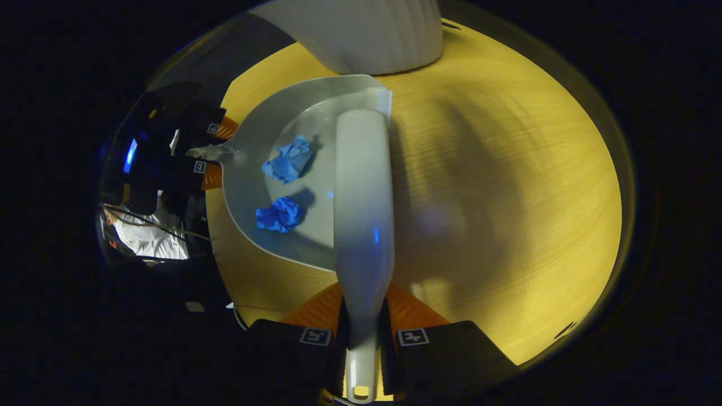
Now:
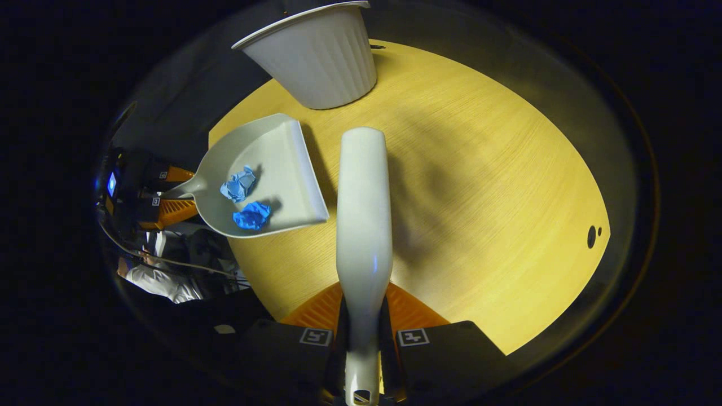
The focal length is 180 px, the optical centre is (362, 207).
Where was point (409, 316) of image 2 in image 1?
on the gripper
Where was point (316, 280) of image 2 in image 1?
hidden
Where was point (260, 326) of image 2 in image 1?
on the gripper
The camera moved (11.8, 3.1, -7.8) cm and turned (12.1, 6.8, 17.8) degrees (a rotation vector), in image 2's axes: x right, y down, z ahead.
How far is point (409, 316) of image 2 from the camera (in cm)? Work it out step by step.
In image 1: it moves with the camera, so can't triangulate
Depth ≈ 8.8 cm
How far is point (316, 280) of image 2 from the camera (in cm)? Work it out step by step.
In image 1: hidden, so can't triangulate
Depth ≈ 22.4 cm
